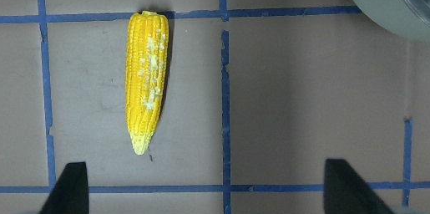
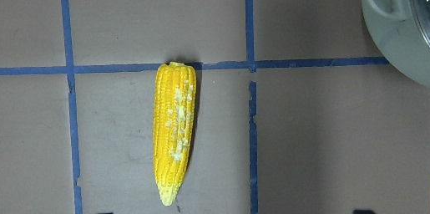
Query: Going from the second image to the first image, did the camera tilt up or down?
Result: down
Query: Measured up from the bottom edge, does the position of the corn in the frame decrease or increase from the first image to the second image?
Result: decrease
